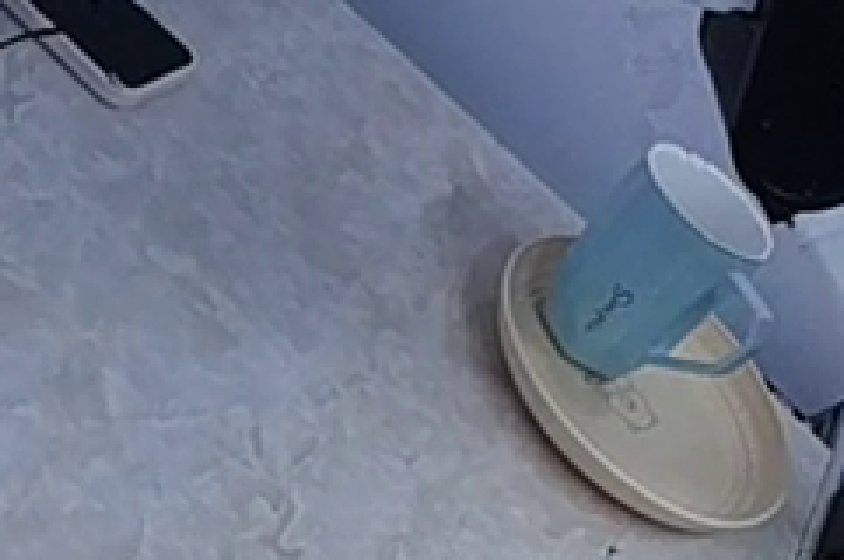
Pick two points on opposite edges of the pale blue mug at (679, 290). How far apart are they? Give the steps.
Actual size ≈ 10.6 cm
Edge pixels: (589, 222), (754, 346)
Apparent size = sqrt((754 - 589)^2 + (346 - 222)^2) = 206 px
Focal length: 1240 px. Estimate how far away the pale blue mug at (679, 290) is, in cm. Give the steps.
Distance from the camera = focal length * actual size / apparent size = 1240 * 10.6 / 206 = 63.8 cm
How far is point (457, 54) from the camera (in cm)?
89.0
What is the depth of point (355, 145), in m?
0.701
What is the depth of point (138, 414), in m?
0.467
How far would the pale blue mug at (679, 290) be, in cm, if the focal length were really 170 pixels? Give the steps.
Distance from the camera = focal length * actual size / apparent size = 170 * 10.6 / 206 = 8.7 cm
